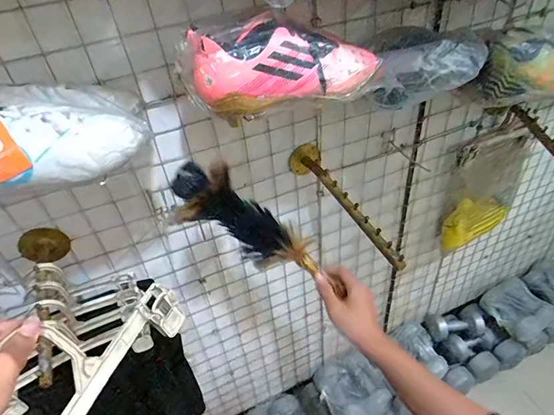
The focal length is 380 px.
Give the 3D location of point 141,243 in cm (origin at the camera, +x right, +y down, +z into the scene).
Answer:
(-26.1, 7.0, 73.3)

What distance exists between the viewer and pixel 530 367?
132.6 centimetres

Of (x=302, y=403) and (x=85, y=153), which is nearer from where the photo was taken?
(x=85, y=153)

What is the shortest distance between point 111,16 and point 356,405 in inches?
48.80

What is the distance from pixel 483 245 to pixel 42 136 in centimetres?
134.4

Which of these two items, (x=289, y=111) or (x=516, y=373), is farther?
(x=516, y=373)

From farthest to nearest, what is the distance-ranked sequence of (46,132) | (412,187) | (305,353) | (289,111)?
(305,353) → (412,187) → (289,111) → (46,132)

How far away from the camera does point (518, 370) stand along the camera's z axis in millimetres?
1325

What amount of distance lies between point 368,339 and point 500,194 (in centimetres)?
87.2

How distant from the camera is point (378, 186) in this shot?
90.4 centimetres

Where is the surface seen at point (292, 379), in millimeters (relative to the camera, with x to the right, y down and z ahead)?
(52, 595, 1308)

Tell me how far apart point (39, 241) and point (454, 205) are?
3.287ft

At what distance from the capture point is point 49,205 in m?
0.617

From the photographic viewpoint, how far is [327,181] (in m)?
0.715

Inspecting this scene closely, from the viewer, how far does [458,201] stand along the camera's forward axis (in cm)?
106.9

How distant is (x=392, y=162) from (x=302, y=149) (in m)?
0.237

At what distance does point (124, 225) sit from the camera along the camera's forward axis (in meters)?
0.696

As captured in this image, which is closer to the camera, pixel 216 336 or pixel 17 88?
pixel 17 88

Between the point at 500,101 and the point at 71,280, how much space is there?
0.836 meters

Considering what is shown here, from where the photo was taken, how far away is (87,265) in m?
0.712

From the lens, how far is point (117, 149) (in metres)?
0.422

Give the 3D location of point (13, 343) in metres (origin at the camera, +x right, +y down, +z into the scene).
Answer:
(-0.204, 0.105, 0.293)

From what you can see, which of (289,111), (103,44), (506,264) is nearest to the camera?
(103,44)
